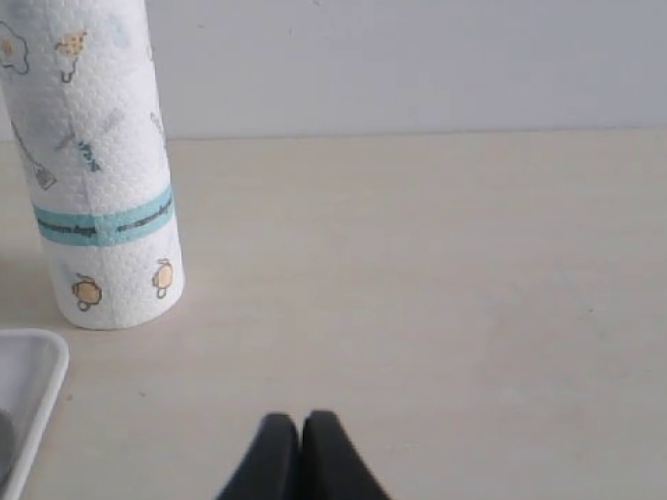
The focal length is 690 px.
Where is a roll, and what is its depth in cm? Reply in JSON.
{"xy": [70, 31], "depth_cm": 33.3}
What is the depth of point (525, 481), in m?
0.330
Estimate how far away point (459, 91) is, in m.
0.634
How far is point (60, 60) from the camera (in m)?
0.339
